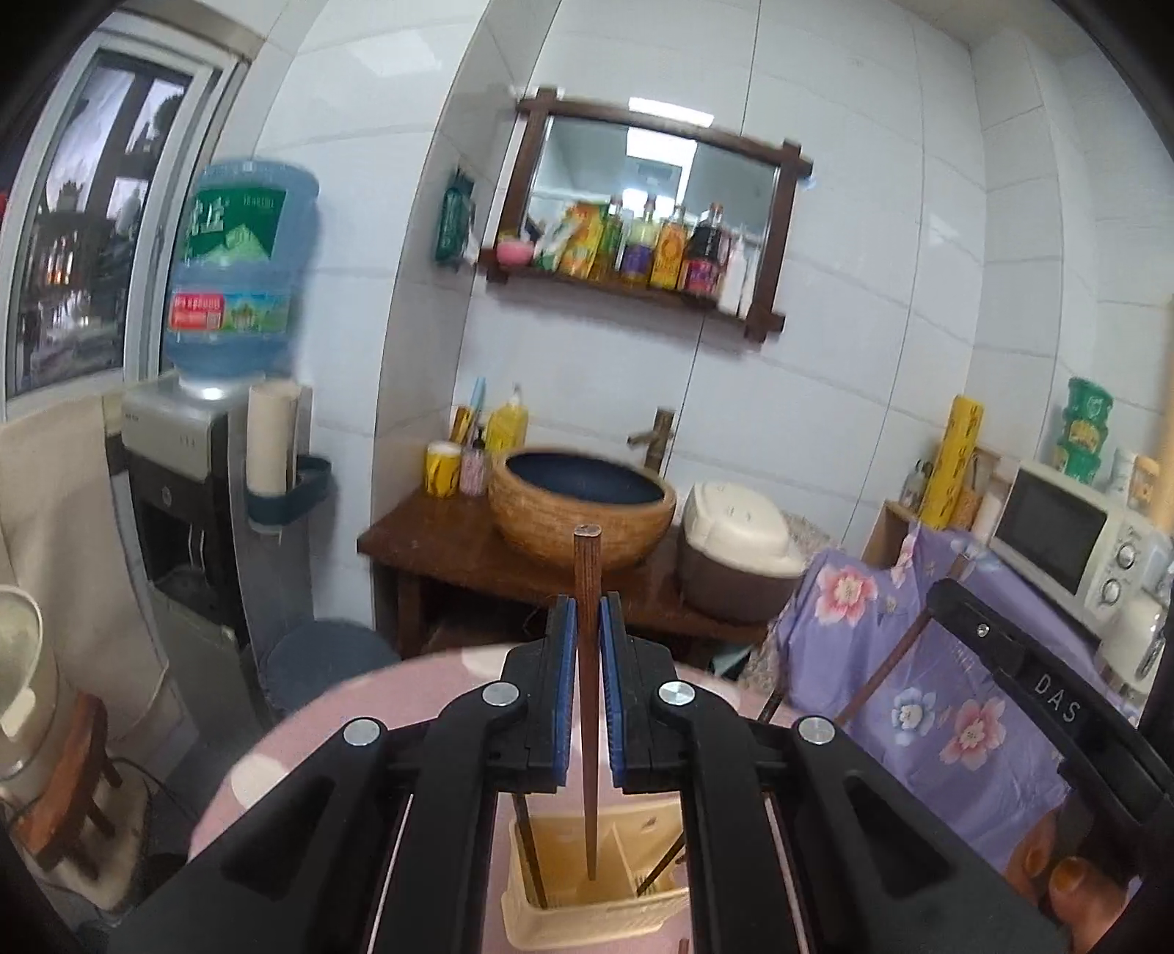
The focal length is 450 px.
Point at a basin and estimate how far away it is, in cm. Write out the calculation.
Pixel: (536, 508)
Edge pixels: (489, 488), (665, 532)
Apparent size = √((665 − 489)² + (532 − 488)²) = 181 px
True size ≈ 33.8 cm
Distance from the camera = focal length × true size / apparent size = 450 × 33.8 / 181 = 84.0 cm
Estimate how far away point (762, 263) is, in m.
0.95
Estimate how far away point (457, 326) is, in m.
1.03
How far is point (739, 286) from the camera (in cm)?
93.2
